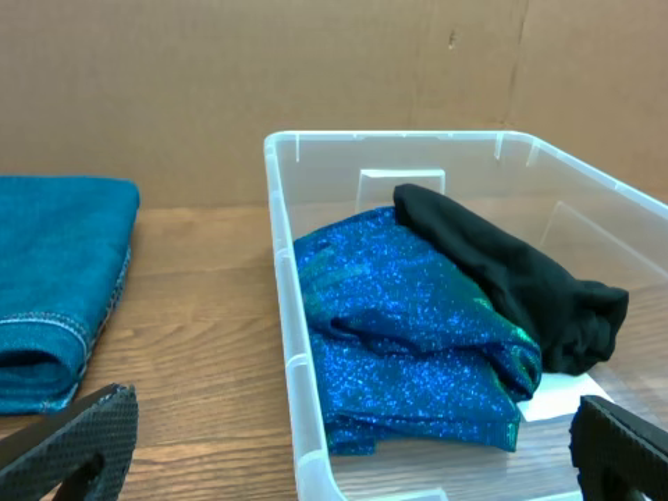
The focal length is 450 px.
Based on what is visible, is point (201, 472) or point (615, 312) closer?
point (201, 472)

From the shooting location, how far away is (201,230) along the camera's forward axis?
543mm

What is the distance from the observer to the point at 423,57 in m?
0.567

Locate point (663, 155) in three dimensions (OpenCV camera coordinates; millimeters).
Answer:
(536, -155, 706)

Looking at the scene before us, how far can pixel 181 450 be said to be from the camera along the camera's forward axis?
0.927 feet

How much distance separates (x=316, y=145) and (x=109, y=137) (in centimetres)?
28.0

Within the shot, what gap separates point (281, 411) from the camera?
311 millimetres

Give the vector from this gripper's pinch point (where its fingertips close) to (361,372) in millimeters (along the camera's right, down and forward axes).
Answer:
(14, 40, 179)

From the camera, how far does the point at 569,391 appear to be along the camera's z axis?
0.328 m

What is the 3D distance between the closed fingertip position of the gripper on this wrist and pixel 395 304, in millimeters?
202

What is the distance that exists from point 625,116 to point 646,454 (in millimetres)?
747

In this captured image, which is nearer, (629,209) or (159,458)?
(159,458)

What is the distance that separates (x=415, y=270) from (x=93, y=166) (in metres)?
0.436

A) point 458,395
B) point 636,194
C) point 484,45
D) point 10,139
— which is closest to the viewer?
point 458,395

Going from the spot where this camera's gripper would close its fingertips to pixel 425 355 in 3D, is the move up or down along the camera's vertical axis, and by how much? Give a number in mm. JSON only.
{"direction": "down", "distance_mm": 33}

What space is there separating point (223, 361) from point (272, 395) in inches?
2.14

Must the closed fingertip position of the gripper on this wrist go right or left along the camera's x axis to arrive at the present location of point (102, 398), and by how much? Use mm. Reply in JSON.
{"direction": "left", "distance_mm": 47}

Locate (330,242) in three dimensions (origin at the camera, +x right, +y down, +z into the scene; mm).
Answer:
(-2, -6, 379)

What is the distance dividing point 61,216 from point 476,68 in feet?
1.679

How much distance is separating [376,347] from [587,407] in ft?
0.675

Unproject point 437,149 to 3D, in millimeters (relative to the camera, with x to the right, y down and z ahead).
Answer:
(104, -101, 448)

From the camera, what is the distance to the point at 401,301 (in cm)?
29.7

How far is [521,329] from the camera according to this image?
0.303 m

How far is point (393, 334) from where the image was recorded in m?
0.285

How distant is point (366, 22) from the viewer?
0.536m

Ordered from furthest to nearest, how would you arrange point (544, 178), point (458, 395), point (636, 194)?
point (544, 178) > point (636, 194) > point (458, 395)

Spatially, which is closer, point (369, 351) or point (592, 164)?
point (369, 351)
